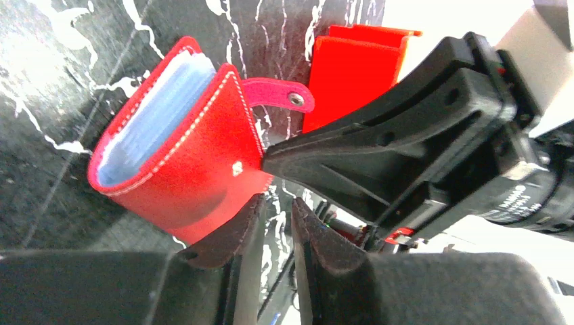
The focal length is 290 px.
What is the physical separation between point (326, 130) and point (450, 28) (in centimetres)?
40.1

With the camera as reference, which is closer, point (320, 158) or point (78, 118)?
point (78, 118)

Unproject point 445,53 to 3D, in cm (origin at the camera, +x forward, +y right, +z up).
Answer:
(12.8, 7.3, 4.9)

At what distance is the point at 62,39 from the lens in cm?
9.2

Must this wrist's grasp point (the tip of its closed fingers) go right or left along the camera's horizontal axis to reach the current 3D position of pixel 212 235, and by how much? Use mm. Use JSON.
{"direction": "left", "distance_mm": 20}

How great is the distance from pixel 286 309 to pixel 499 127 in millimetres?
472

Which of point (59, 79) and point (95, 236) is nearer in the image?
point (59, 79)

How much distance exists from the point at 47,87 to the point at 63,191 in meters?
0.039

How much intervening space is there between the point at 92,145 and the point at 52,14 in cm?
4.5

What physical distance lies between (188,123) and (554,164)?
16.4 centimetres

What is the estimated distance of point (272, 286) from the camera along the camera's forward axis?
38.5cm

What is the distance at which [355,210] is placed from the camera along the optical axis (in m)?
0.180

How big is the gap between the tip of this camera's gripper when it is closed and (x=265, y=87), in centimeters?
6.3

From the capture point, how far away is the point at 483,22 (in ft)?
1.350

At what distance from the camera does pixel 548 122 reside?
0.110 m

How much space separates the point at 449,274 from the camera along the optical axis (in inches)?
1.28

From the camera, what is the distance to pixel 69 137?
10.3 centimetres

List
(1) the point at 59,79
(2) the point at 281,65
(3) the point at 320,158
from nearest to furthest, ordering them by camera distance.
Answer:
(1) the point at 59,79 → (3) the point at 320,158 → (2) the point at 281,65

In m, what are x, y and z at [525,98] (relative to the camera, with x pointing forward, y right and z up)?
(0.113, 0.095, 0.026)

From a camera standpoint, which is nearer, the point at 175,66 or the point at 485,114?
the point at 485,114

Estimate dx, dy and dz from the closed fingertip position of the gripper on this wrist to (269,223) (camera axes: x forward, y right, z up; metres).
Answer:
(0.153, -0.010, -0.043)

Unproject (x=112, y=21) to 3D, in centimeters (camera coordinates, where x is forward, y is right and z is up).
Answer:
(10.3, -6.0, 5.1)

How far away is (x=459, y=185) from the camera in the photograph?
0.441ft

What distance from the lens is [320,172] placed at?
17.5 cm

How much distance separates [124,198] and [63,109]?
0.037 metres

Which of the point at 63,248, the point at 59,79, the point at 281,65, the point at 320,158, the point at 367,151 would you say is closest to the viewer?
the point at 59,79

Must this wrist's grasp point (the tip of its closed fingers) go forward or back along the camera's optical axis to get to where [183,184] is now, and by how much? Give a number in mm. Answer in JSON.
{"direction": "back", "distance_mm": 24}
